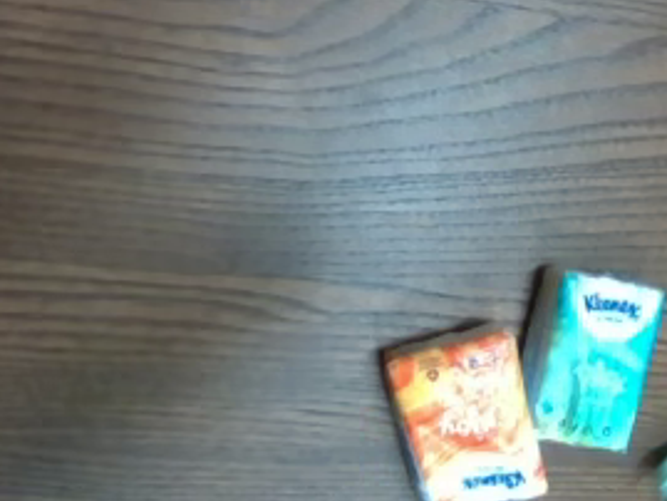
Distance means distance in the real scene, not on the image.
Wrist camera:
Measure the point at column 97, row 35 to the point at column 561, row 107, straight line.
Roughly 7 in.
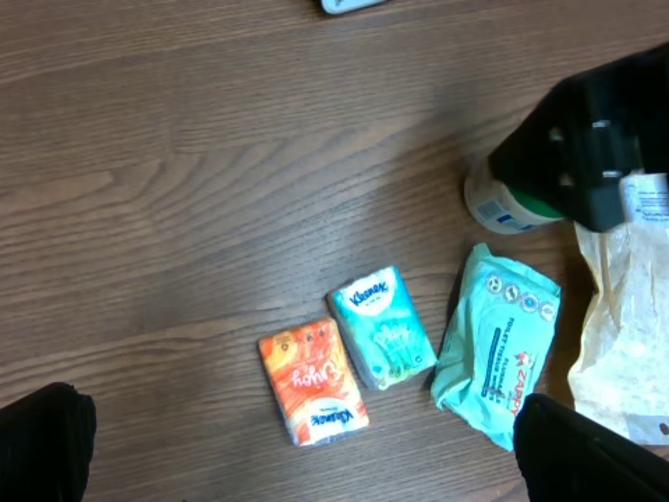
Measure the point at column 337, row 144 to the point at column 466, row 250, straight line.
Roughly 5 in.
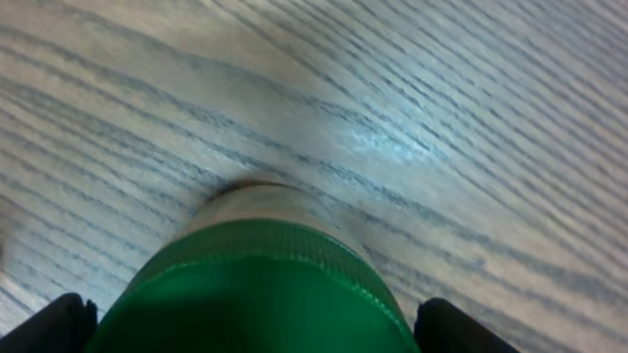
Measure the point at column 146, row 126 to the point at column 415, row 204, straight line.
Roughly 4 in.
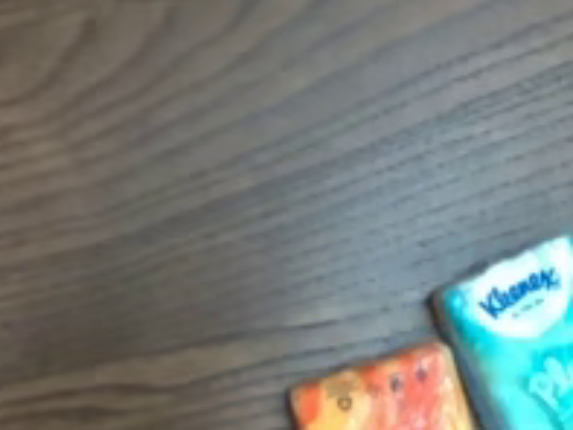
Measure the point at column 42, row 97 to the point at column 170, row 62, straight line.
Roughly 2 in.
